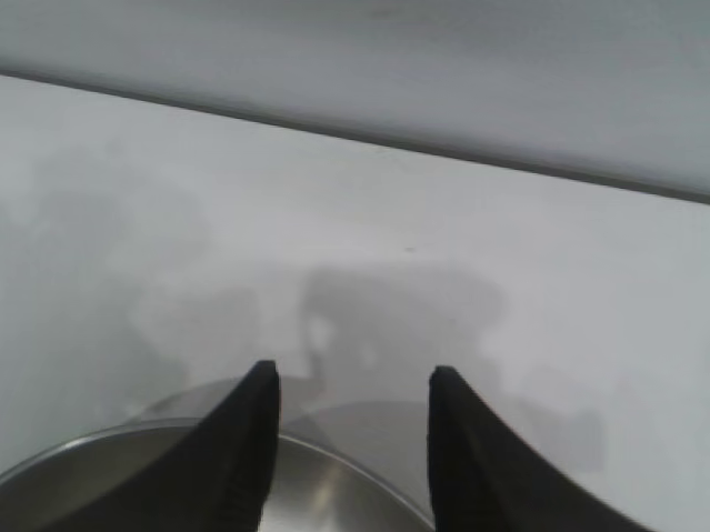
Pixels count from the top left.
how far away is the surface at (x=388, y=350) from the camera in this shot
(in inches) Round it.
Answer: 11 inches.
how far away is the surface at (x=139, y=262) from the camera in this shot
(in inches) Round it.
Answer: 11 inches.
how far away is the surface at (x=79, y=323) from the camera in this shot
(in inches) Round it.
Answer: 11 inches.
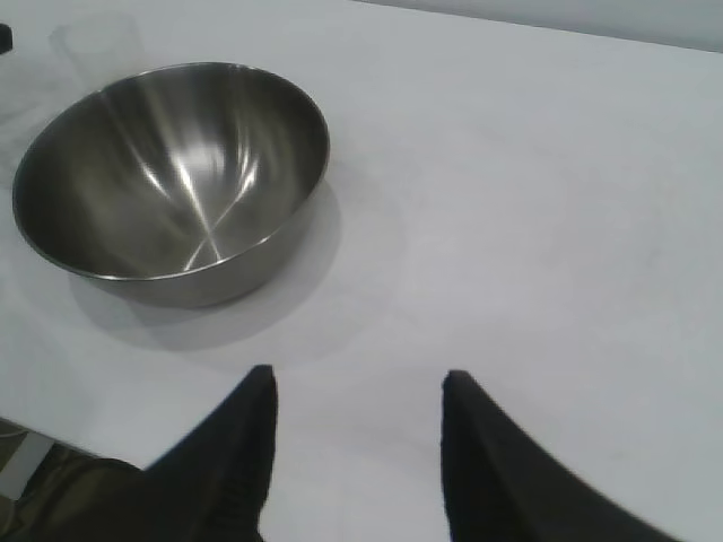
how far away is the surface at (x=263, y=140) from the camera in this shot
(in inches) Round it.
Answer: 16 inches.
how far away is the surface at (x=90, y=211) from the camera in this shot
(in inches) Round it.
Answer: 15 inches.
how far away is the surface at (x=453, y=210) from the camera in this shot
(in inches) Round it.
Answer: 17 inches.
